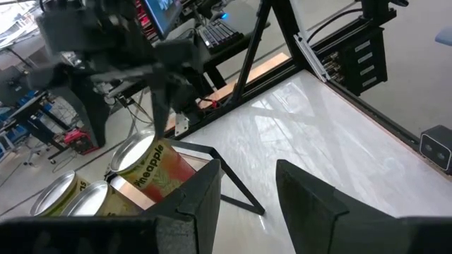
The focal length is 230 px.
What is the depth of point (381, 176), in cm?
34.9
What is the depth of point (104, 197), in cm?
22.6
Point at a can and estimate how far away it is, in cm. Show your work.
Position in the image: (148, 162)
Endpoints: (132, 184), (171, 146)
Size in pixels = √((171 − 132)² + (184 − 146)²) = 54 px
Real size ≈ 6.0 cm
Depth = focal length × real size ÷ size in pixels = 230 × 6.0 ÷ 54 = 25.6 cm
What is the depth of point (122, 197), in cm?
24.8
